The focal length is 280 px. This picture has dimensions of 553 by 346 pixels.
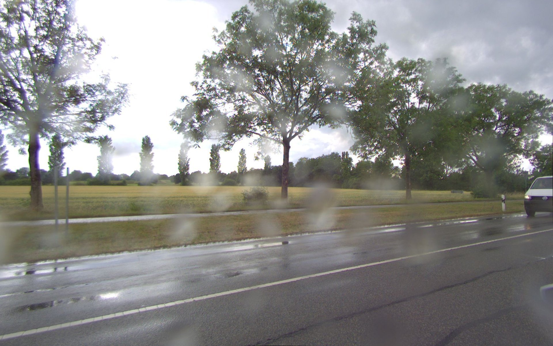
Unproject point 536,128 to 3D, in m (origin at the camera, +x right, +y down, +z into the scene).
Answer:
(24.94, -4.30, 27.43)

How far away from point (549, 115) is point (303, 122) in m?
28.7

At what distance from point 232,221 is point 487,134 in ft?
93.6

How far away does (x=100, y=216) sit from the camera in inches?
480

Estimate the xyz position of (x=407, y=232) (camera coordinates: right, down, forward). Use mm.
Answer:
(3793, 1619, 8381)

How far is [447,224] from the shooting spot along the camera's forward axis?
993 centimetres

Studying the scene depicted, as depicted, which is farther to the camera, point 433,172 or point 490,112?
point 433,172

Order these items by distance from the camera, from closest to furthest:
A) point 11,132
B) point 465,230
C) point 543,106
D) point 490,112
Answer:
point 465,230 → point 11,132 → point 543,106 → point 490,112

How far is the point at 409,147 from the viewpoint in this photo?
27571mm

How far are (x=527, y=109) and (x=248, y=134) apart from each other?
28950 millimetres

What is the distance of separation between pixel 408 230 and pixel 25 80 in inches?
582

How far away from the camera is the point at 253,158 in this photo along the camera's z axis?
76.2 ft

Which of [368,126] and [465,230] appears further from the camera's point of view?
[368,126]

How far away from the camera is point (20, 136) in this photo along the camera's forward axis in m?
14.1

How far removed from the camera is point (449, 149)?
24697 millimetres

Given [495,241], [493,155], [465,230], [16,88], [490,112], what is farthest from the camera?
[490,112]

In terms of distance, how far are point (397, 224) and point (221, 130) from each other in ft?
37.2

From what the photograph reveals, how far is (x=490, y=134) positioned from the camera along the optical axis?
103ft

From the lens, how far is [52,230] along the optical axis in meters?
8.59

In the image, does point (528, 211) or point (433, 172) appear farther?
point (433, 172)

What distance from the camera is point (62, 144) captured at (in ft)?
50.8

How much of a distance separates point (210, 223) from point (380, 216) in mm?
7263

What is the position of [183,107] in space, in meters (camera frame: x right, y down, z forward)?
(-4.94, -3.39, 14.78)
